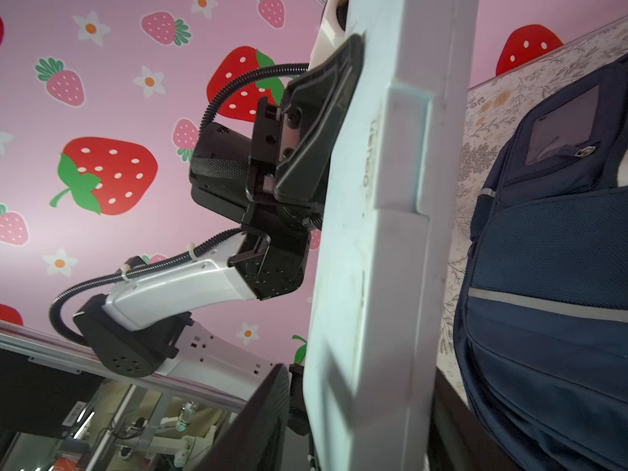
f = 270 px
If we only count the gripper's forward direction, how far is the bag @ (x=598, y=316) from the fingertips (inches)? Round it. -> About 3 in.
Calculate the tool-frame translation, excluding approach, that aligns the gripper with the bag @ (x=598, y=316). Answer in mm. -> 175 mm to the right; 50 mm down.
